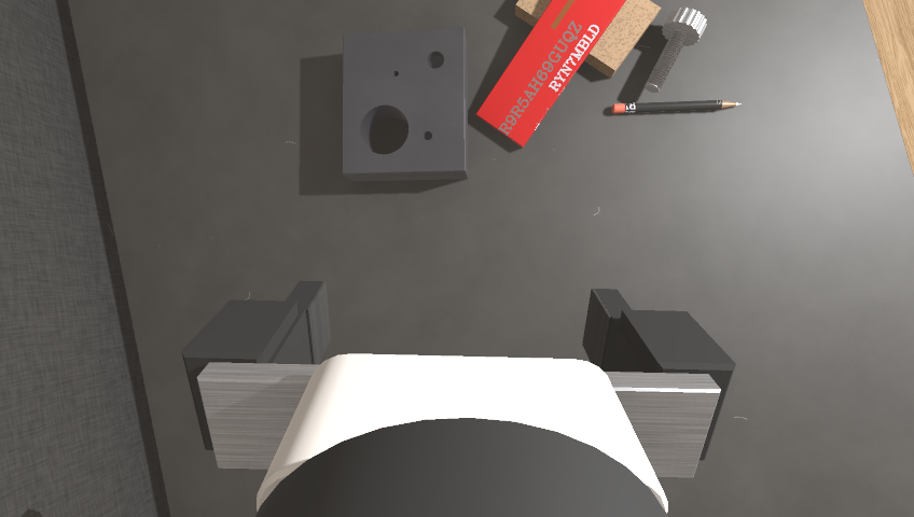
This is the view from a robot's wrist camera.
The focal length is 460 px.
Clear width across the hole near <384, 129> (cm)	3.8 centimeters
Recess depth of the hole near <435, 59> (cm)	0.8 centimeters
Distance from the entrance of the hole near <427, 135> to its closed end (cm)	0.7 centimeters
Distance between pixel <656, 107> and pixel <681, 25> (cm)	5.8 centimeters
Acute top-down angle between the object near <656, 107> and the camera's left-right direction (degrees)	0 deg
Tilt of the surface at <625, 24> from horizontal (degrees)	0 deg
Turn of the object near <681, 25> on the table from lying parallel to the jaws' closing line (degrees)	64 deg
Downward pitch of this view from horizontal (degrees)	84 deg
